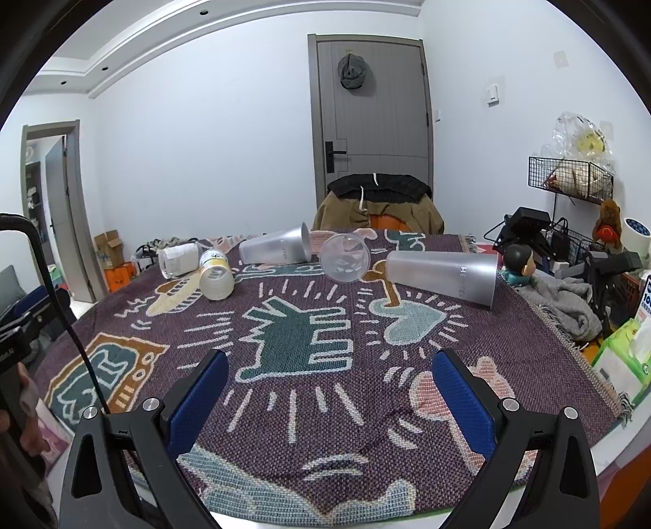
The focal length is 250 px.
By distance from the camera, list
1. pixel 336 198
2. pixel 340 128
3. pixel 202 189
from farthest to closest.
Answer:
pixel 202 189, pixel 340 128, pixel 336 198

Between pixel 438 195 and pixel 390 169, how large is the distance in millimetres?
400

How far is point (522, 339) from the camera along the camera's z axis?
250 millimetres

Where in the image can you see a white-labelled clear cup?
(178, 260)

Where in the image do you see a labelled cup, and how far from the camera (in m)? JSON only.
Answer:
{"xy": [215, 274], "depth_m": 0.388}

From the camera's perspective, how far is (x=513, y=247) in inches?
14.29

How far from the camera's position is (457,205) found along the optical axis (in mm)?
1356

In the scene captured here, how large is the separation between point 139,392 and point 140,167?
2.321 meters

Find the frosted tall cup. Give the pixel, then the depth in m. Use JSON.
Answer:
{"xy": [442, 276], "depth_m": 0.355}

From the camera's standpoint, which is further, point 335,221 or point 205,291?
point 335,221

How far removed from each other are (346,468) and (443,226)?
3.637 ft

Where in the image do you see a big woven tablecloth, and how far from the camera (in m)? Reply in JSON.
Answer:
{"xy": [309, 410], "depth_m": 0.207}

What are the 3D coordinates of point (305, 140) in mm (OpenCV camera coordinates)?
(-172, -998, 1593)

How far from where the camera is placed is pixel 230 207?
180.4cm

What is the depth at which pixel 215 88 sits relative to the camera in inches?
53.75

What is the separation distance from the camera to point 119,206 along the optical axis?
1744 millimetres

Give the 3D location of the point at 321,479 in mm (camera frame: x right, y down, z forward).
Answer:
(-6, 149, 143)

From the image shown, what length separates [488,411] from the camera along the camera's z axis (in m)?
0.060

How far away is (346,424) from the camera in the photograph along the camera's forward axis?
0.191 m

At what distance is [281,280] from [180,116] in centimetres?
199.0
